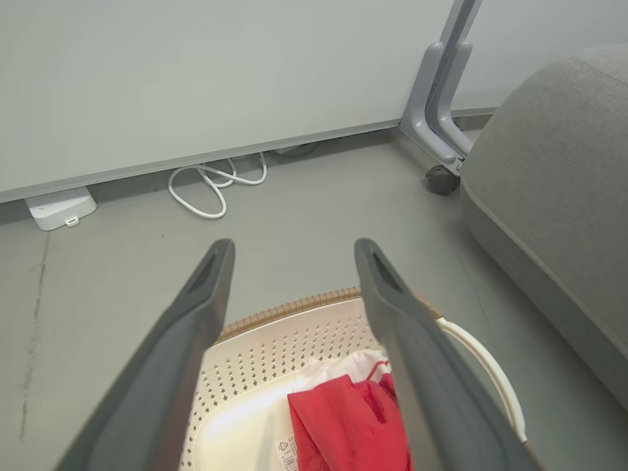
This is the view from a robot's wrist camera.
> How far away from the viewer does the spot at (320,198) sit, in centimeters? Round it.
Roughly 63cm.
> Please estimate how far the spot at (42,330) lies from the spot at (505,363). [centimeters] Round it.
Just about 64cm.
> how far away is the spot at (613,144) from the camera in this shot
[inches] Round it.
I'd say 13in.
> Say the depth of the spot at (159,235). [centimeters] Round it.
Somewhere near 53cm.
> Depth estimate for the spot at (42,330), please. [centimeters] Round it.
Roughly 41cm.
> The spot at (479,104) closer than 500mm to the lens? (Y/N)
N
